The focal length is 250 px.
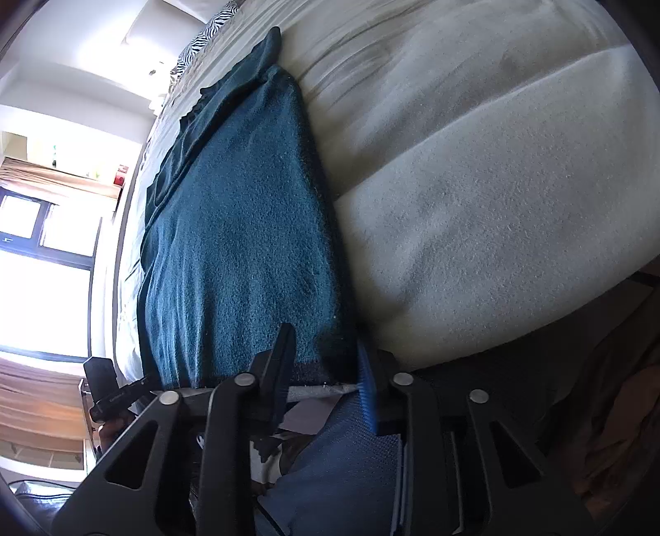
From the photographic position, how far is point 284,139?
8.18 inches

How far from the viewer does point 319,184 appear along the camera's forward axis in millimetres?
174

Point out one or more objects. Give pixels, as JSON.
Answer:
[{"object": "bright window", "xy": [41, 248]}]

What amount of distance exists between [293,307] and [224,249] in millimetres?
120

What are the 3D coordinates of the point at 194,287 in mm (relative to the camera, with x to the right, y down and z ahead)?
(-149, 29, 271)

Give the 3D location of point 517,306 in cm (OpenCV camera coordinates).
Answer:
(8.4, 1.8, 8.5)

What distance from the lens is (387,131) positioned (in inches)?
6.00

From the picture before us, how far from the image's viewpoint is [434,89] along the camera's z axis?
5.12 inches

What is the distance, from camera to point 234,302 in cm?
21.3

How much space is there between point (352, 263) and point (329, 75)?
191 millimetres

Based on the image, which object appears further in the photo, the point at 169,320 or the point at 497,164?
the point at 169,320

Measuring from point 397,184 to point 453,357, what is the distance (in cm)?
10.0

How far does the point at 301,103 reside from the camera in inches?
8.42

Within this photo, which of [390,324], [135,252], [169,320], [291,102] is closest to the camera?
[390,324]

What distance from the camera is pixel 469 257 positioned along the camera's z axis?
0.343 ft

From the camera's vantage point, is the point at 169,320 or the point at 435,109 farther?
the point at 169,320

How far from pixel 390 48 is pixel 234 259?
24.5 centimetres

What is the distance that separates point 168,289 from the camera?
0.337 m
